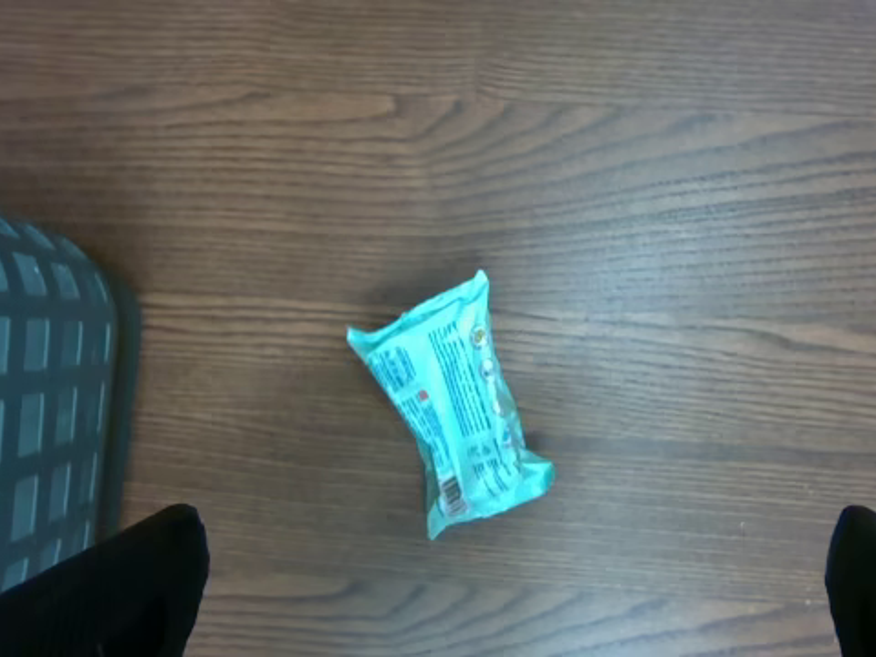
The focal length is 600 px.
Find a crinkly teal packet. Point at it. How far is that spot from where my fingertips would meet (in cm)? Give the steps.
Where the fingertips would meet: at (501, 540), depth ≈ 9.5 cm
Crinkly teal packet: at (427, 356), depth ≈ 31.7 cm
Forward = object depth - fingertip depth = 31.7 - 9.5 = 22.2 cm
Right of the fingertips ≈ -4.1 cm
Down from the fingertips ≈ -2.0 cm
Total distance = √(forward² + right² + down²) = √(22.2² + (-4.1)² + (-2.0)²) = 22.7 cm
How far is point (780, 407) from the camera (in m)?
0.342
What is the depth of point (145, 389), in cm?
34.8
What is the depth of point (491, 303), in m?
0.344
